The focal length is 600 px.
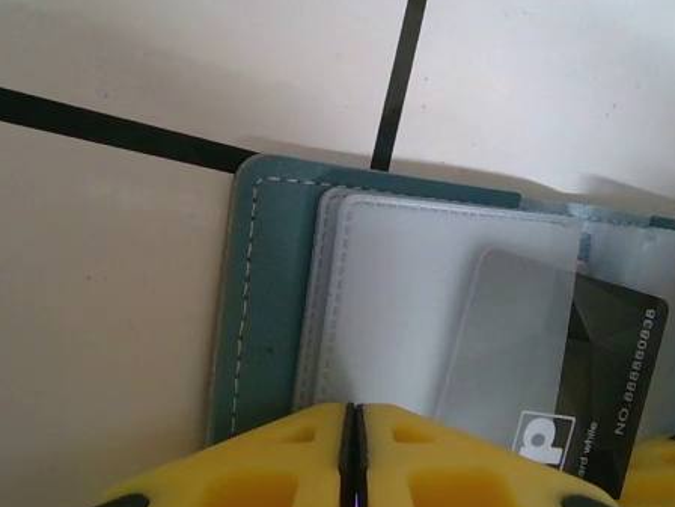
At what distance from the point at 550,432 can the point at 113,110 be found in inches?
3.88

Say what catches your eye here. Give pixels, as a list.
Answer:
- clear sleeve (620, 361)

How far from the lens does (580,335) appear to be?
119 millimetres

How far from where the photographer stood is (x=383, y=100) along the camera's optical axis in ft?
0.33

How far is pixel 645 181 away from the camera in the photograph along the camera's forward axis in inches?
5.62

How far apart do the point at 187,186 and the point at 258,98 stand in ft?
0.06

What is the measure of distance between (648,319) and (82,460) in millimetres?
110

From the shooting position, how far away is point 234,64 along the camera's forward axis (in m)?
0.09

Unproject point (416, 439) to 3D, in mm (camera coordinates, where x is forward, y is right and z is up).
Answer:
(81, 11, -25)

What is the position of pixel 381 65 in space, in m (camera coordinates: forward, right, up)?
(0.098, 0.007, 0.032)

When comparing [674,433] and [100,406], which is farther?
[674,433]

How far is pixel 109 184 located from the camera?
0.262 ft

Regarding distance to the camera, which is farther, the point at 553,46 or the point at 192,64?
the point at 553,46

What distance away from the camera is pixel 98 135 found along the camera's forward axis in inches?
3.07

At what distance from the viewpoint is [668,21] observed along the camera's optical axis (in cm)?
13.7

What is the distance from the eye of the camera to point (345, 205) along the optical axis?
9.1 centimetres

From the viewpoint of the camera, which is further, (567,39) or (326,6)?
(567,39)

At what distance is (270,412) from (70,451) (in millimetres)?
28
